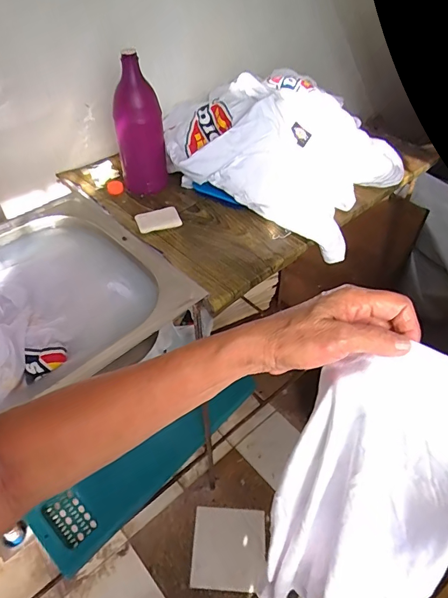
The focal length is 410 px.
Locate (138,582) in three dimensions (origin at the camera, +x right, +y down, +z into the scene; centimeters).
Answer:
(-22.3, 74.1, 107.1)

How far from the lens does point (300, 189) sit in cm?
75.5

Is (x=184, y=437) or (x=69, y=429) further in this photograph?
(x=184, y=437)

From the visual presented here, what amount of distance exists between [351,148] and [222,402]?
68.2cm

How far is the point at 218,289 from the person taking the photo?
25.45 inches

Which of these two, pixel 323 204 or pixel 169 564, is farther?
pixel 169 564

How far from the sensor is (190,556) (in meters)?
1.119

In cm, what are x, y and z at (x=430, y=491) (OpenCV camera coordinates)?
(16.2, 15.1, 32.5)

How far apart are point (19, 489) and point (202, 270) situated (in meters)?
0.445

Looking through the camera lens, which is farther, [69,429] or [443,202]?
[443,202]

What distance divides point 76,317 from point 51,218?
0.841ft

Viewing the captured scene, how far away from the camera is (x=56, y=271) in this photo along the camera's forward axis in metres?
0.712

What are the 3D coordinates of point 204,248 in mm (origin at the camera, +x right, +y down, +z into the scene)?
(-34, -92, 740)

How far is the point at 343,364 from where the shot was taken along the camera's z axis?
0.331 metres

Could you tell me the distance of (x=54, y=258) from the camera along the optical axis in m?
0.740

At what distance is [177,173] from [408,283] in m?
0.775

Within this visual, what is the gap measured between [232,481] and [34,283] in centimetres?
88.4

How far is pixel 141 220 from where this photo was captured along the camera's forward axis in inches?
29.68

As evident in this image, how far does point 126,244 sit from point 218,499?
863 mm

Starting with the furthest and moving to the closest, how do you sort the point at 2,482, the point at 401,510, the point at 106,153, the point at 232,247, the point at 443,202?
the point at 443,202
the point at 106,153
the point at 232,247
the point at 401,510
the point at 2,482

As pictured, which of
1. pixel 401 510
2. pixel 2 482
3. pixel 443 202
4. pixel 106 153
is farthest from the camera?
pixel 443 202

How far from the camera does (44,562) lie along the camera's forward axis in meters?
1.144

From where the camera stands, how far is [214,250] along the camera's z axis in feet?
2.404
